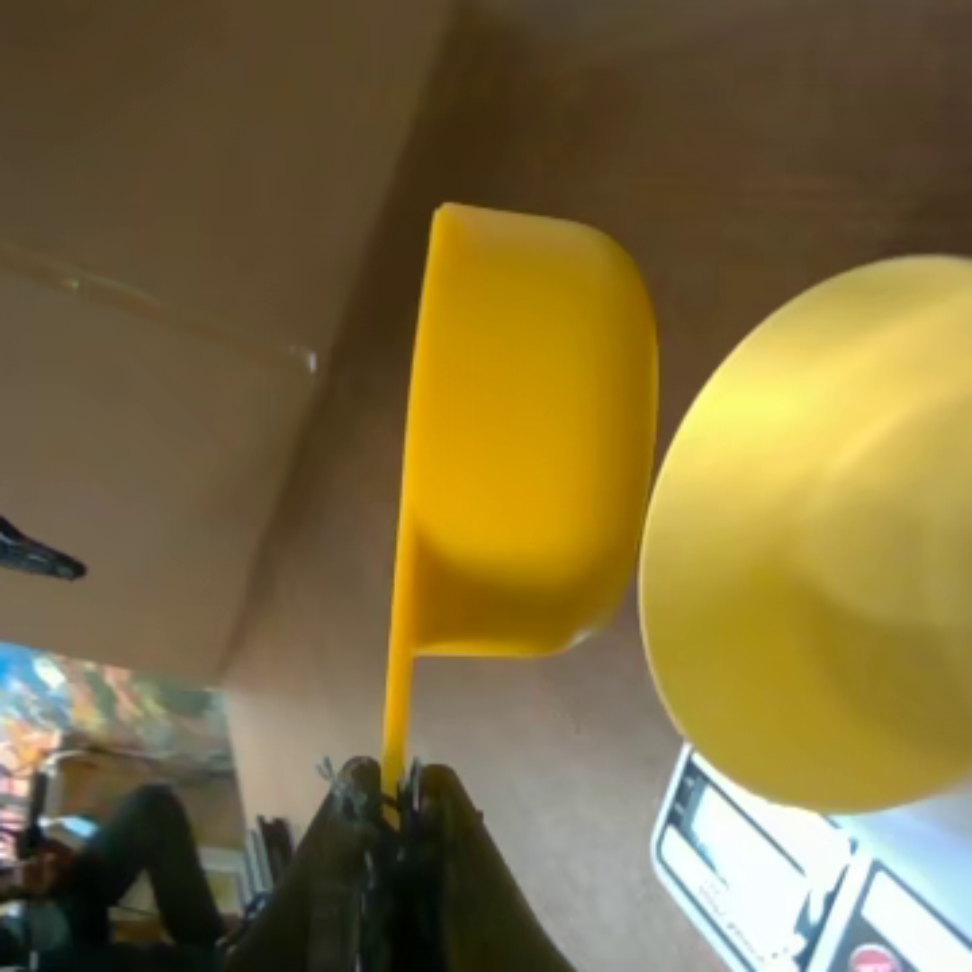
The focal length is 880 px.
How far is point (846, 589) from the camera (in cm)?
22.9
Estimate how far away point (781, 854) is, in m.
0.251
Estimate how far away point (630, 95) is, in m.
0.505
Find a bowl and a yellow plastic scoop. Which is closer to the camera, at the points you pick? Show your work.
Bowl: pixel (913, 619), depth ≈ 21.0 cm
Yellow plastic scoop: pixel (535, 355), depth ≈ 11.1 cm
Depths: 11.1 < 21.0
Closer to the camera: yellow plastic scoop
